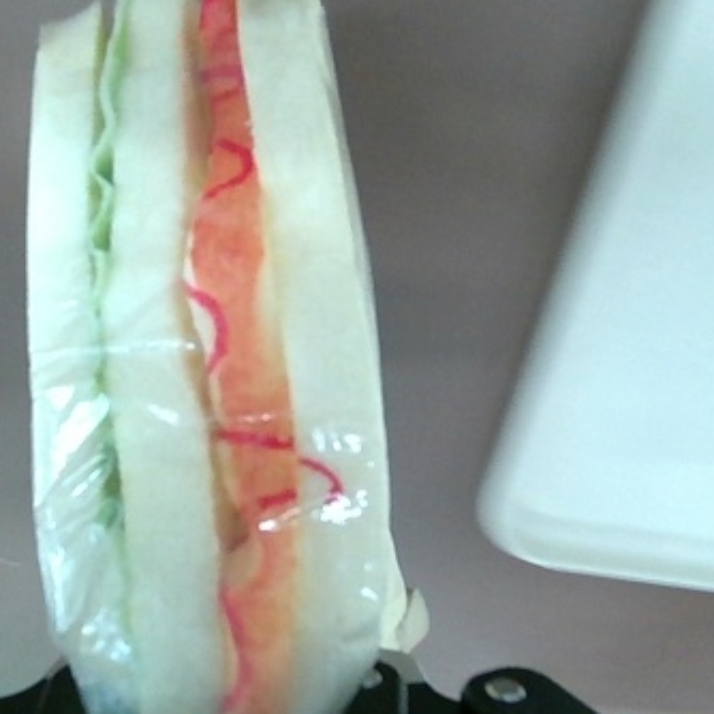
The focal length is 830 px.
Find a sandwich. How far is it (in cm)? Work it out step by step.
Pixel: (223, 580)
Opposite edges: (32, 428), (379, 375)
Span in the image = sqrt((379 - 32)^2 + (428 - 375)^2) = 351 px
Physical span: about 4.8 cm
Depth = focal length * physical span / span in the image = 830 * 4.8 / 351 = 11.4 cm
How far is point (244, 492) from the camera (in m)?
0.110
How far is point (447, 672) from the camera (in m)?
0.409
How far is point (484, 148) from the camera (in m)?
0.270
